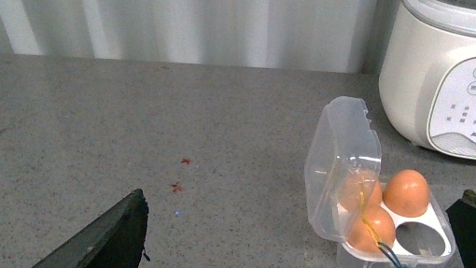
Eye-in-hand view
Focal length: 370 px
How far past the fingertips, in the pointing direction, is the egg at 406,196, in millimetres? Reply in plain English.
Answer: The forward distance from the fingertips along the gripper's pointing direction to the egg at 406,196 is 186 mm.
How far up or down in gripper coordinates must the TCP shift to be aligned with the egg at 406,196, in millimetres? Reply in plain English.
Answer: The gripper's vertical error to the egg at 406,196, expressed in its own frame, is 159 mm down.
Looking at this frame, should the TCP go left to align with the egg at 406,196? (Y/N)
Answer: N
